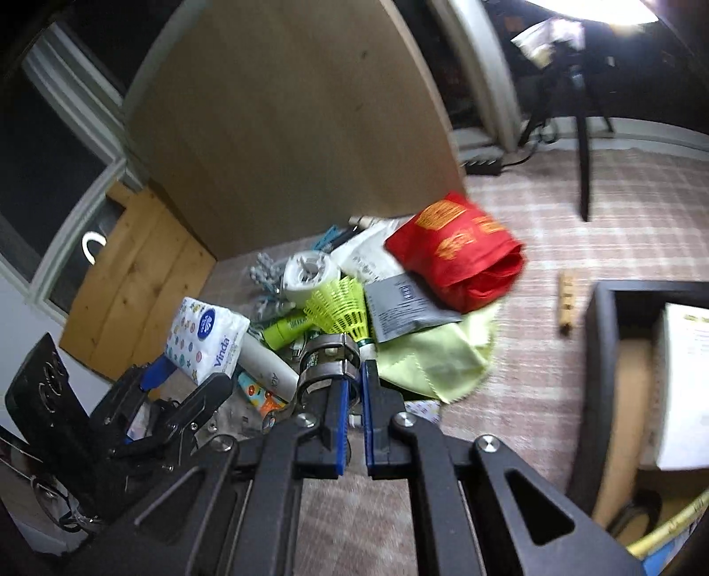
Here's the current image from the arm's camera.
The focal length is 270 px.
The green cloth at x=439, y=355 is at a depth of 203 millimetres.
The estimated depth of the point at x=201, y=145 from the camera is 347 millimetres.
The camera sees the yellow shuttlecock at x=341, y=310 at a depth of 238 millimetres.
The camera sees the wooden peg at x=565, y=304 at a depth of 175 millimetres.
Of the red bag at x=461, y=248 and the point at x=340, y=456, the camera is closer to the point at x=340, y=456.
